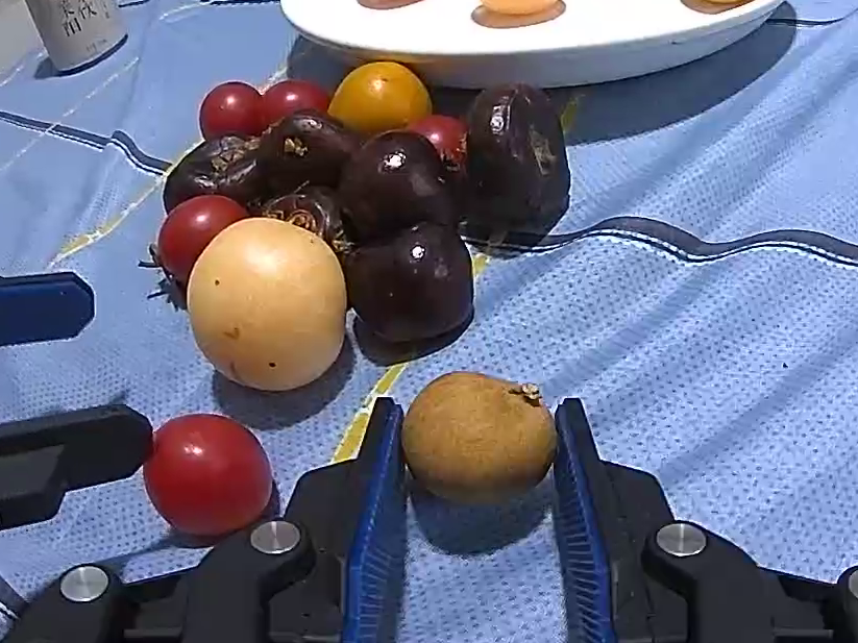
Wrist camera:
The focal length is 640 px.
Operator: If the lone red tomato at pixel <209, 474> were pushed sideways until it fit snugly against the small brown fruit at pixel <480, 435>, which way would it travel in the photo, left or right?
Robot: right
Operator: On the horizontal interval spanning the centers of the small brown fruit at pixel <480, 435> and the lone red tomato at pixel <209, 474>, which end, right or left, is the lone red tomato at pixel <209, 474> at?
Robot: left
